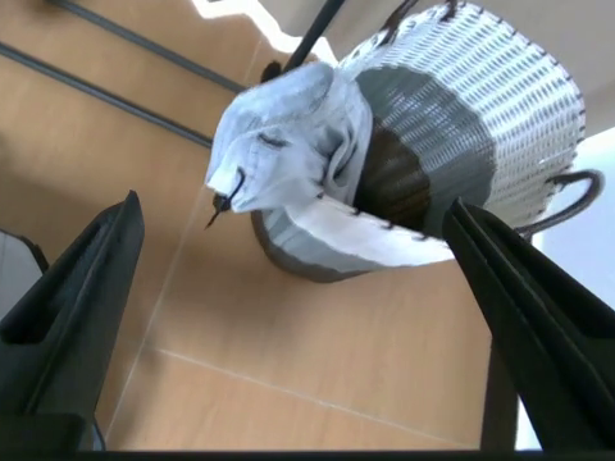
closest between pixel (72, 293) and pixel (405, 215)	pixel (72, 293)
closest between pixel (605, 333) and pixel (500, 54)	pixel (605, 333)
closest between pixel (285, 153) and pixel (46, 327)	pixel (46, 327)
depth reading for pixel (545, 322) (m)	0.119
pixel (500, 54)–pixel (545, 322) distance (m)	0.645
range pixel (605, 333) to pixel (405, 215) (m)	0.830
